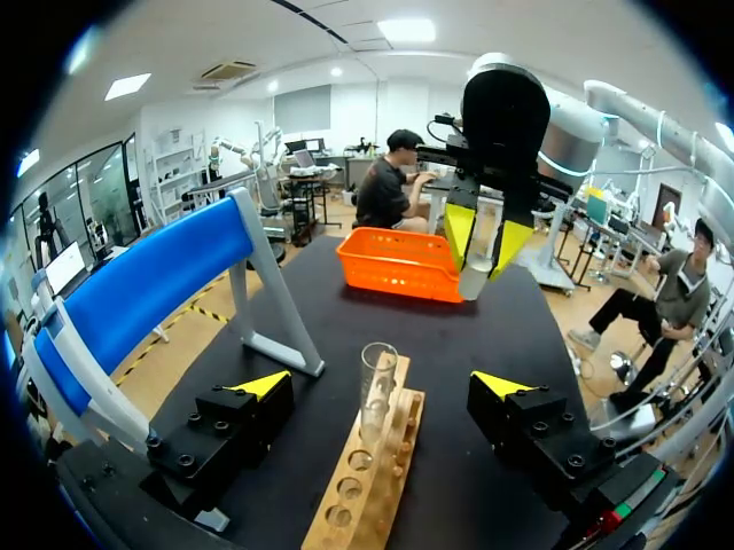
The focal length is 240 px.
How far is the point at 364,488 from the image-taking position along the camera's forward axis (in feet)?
0.504

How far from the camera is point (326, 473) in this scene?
0.226m

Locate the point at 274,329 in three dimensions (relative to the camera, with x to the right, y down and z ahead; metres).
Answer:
(-0.196, 0.080, 0.426)

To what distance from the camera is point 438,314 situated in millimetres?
473

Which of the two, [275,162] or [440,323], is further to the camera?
[275,162]

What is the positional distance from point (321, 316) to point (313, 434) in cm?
23.5

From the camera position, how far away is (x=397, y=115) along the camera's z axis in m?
4.112

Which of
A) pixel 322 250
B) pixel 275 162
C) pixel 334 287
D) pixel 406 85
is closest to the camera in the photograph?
pixel 334 287

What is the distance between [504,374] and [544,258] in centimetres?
227.4

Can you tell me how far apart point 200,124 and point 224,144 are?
8.511ft

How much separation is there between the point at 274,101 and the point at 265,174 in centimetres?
411.4

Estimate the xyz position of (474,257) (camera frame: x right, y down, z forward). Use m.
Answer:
(0.062, -0.019, 0.149)

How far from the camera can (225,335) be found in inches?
15.79

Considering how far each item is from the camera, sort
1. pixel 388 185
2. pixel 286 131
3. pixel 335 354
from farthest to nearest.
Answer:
pixel 286 131 > pixel 388 185 > pixel 335 354

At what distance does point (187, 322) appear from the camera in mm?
1442

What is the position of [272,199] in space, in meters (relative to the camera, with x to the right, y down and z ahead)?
(-1.241, -1.019, 2.523)

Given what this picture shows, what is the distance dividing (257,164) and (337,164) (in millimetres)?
2963

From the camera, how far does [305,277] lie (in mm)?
568

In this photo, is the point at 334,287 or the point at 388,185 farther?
the point at 388,185

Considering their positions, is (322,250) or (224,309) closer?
(322,250)

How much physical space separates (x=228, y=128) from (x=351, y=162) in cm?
304.2

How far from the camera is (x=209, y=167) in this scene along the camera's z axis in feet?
11.087

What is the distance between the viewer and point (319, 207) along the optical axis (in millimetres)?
3398
